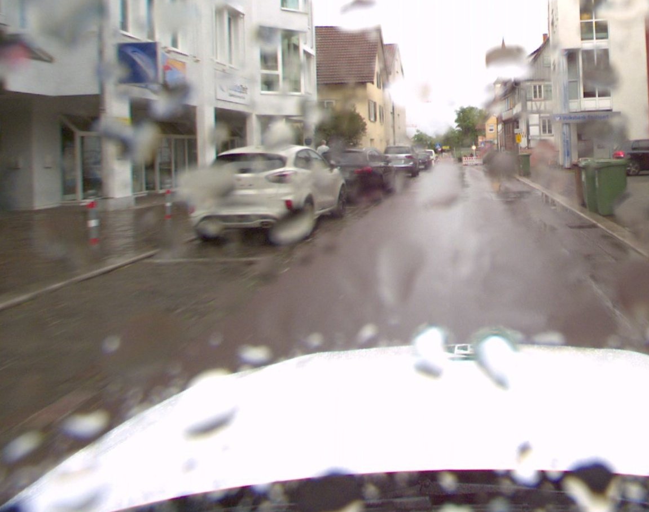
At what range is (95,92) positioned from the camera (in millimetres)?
14590

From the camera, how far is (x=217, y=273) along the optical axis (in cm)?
895

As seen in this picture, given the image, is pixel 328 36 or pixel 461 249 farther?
pixel 328 36

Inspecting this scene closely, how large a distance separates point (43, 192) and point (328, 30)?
30193 mm

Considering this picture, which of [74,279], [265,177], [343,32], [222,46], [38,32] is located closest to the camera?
[74,279]

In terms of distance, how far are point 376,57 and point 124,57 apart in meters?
27.6

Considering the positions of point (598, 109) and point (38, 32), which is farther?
point (598, 109)

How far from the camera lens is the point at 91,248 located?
8380 millimetres

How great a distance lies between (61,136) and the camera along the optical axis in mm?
16992

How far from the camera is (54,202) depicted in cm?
1710

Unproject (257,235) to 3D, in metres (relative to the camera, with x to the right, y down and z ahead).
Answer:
(-0.94, -0.35, 8.93)

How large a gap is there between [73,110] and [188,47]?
3603 mm

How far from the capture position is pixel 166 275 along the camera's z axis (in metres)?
9.04

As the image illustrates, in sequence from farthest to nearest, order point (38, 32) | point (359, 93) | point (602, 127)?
1. point (359, 93)
2. point (602, 127)
3. point (38, 32)

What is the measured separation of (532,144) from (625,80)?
53.0ft

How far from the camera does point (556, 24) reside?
82.7 ft

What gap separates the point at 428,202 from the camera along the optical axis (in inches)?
536

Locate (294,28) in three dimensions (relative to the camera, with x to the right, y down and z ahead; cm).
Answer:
(-133, -936, 2268)

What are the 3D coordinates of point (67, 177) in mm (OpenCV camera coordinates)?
(-6980, -2332, 17549)

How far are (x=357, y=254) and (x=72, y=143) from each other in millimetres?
12767

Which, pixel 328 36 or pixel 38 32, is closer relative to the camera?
pixel 38 32

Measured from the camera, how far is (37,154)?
16.4m

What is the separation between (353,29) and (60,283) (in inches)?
1531
